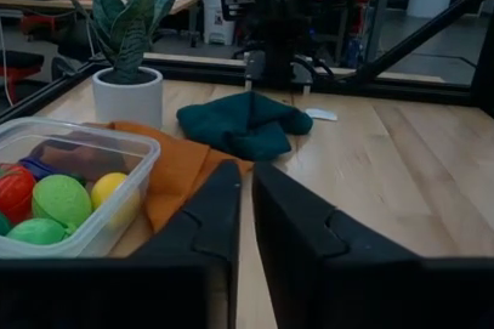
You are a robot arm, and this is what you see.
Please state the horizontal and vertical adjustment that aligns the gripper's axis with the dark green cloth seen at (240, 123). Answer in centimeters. It's 2.7 cm to the right and 12.2 cm down in the gripper's frame.
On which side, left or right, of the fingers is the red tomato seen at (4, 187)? It's left for the red tomato seen at (4, 187).
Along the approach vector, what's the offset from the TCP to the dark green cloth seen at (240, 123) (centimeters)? Close to 36.1 cm.
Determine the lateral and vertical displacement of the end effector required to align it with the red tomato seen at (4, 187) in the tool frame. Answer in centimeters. Aligning the claw with the red tomato seen at (4, 187) in gripper coordinates takes 18.9 cm to the left and 11.9 cm down.
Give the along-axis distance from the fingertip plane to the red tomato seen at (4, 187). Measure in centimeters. 19.8 cm.
